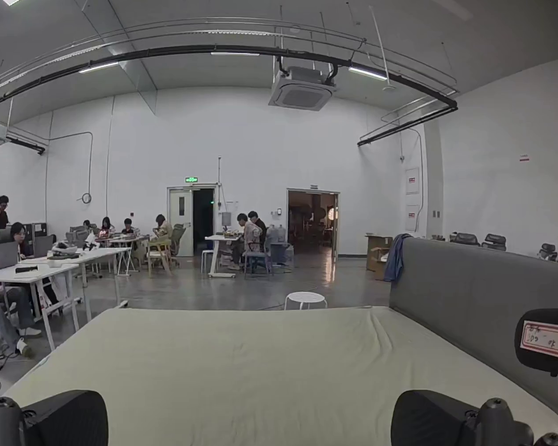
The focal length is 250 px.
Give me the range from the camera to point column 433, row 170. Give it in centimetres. That's 714.7 centimetres.
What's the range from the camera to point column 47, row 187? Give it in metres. That's 5.945 metres.
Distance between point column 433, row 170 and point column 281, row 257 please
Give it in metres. Roughly 5.605 metres.
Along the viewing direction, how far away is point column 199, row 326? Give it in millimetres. Estimated at 1231 millimetres.
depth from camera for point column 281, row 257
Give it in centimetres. Looks like 632.0 centimetres.
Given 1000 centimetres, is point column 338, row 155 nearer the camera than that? yes
